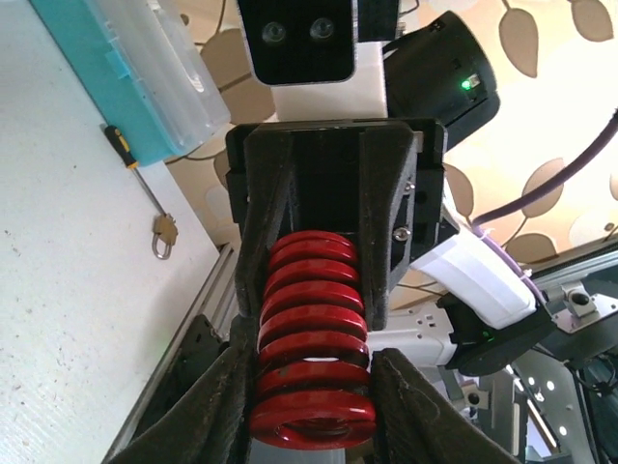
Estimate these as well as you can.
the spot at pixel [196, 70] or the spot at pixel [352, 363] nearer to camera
the spot at pixel [352, 363]
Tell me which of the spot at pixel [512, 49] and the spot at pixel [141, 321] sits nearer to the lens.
the spot at pixel [141, 321]
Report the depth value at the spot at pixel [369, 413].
7.9 cm
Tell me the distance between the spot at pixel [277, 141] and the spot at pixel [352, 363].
9.7 cm
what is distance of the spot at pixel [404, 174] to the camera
13.7 cm
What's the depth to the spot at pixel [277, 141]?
15.3 cm
